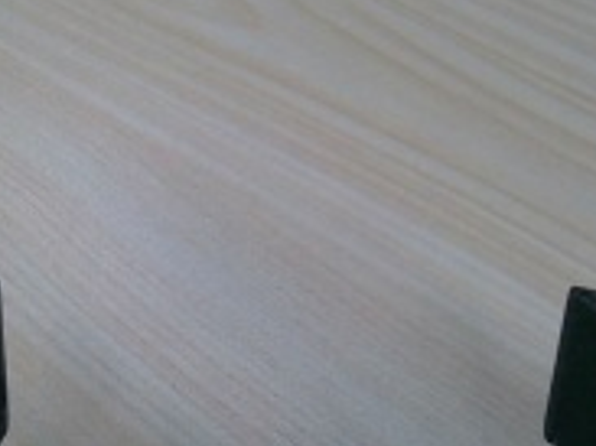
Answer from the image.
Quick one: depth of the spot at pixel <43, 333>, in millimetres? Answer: about 131 mm
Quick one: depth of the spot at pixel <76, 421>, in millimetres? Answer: about 122 mm
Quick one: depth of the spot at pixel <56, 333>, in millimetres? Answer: about 131 mm
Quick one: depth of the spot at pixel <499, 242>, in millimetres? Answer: about 158 mm
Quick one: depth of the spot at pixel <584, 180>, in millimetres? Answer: about 172 mm
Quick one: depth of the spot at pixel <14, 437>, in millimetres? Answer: about 118 mm
